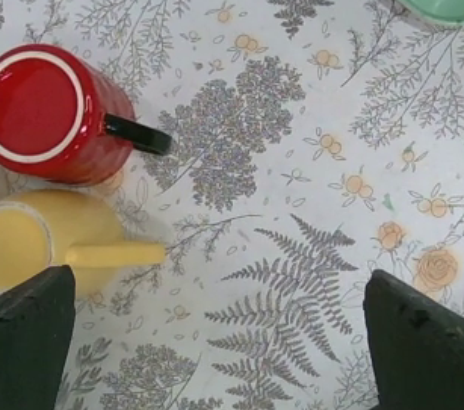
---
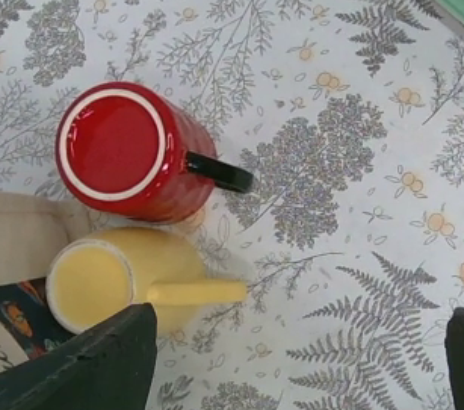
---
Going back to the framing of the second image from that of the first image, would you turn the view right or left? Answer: Left.
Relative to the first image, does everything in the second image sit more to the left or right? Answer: Right.
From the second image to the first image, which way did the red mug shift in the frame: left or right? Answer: Left.
